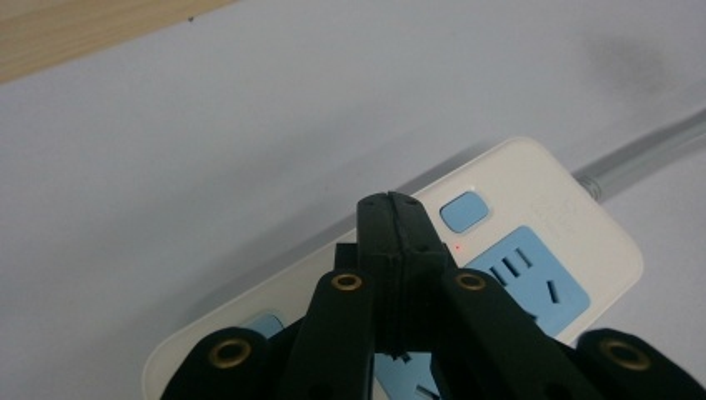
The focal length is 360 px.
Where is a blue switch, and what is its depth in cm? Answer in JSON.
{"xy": [463, 210], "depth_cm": 13.2}
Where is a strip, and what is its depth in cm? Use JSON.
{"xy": [533, 217], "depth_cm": 13.4}
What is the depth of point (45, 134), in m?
0.163
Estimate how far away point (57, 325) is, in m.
0.132
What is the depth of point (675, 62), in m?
0.227
